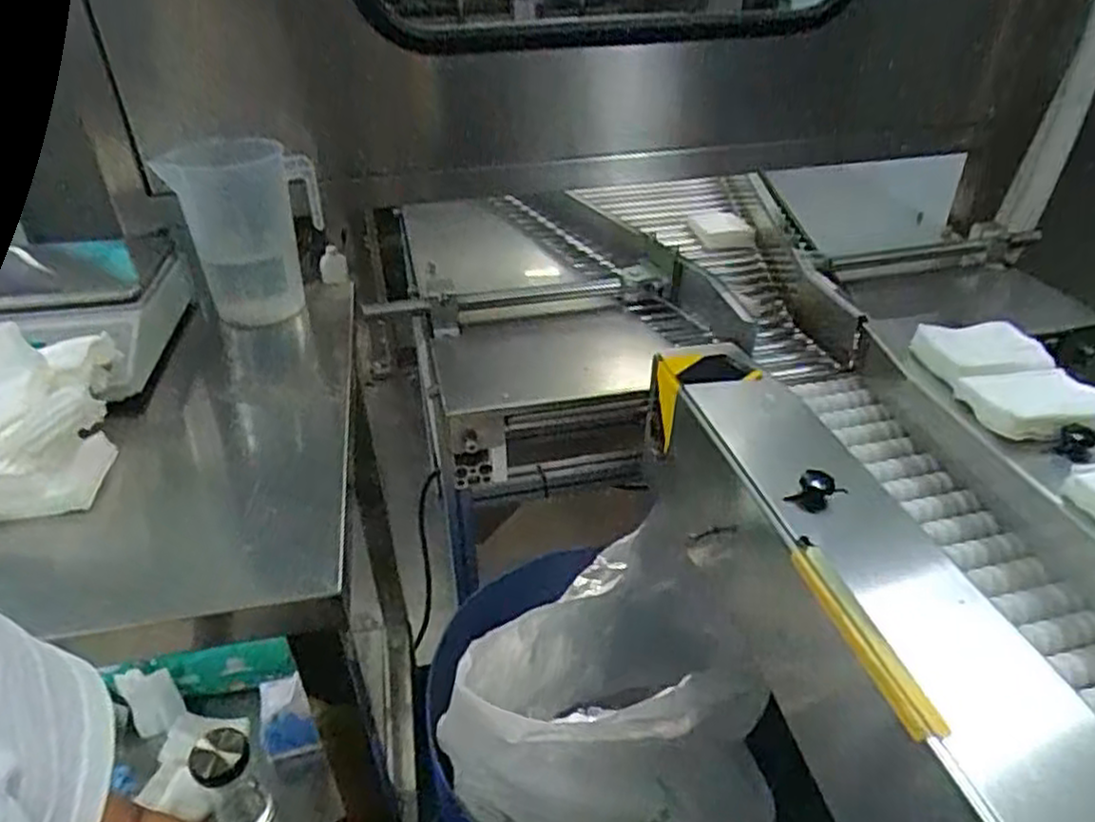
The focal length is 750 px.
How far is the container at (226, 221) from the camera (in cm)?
82.7
